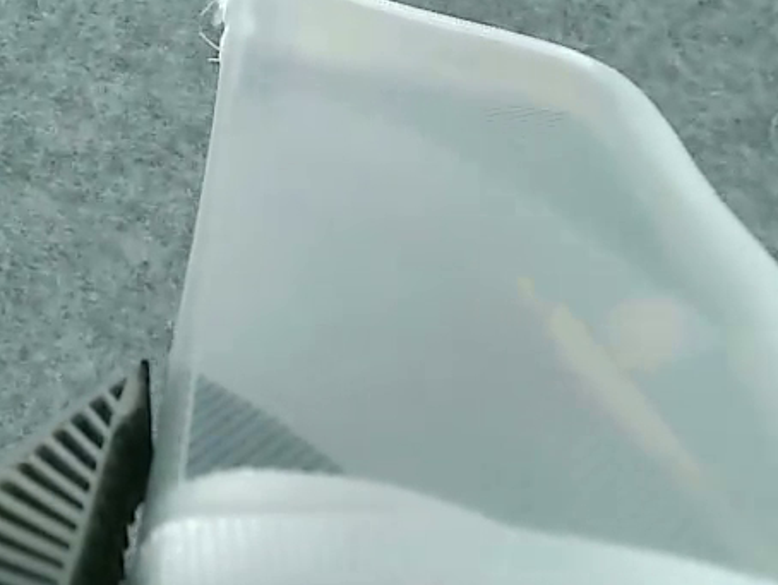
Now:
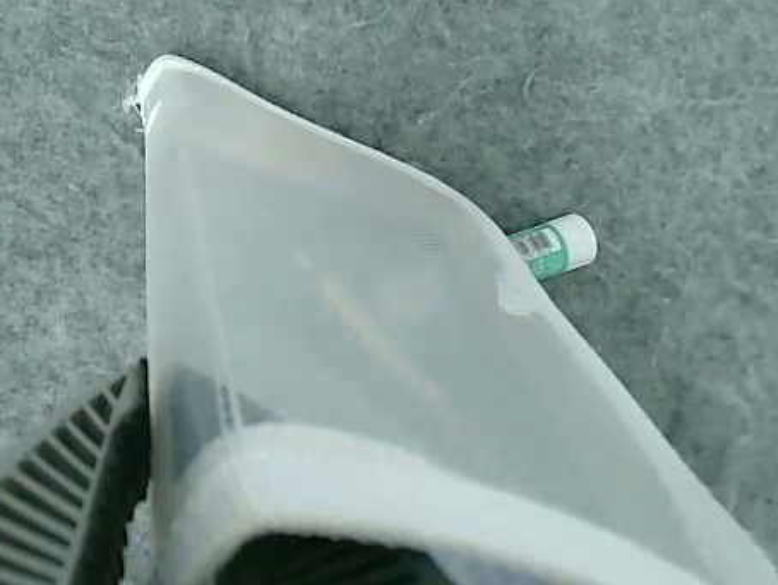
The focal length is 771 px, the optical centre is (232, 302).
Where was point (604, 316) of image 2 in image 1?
out of view
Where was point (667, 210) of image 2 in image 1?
out of view
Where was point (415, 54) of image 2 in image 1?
[645, 82]
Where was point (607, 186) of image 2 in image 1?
out of view
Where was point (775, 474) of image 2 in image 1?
out of view
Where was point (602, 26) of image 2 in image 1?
out of view
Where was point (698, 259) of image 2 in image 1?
out of view
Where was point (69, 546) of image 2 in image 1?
on the gripper
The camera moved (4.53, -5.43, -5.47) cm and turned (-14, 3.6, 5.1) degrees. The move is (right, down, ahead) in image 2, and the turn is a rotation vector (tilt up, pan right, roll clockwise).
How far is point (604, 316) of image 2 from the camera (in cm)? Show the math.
In image 1: out of view, so can't triangulate
Depth ~ 30.4 cm
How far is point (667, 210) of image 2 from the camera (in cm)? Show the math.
In image 1: out of view, so can't triangulate
Depth ~ 31.6 cm
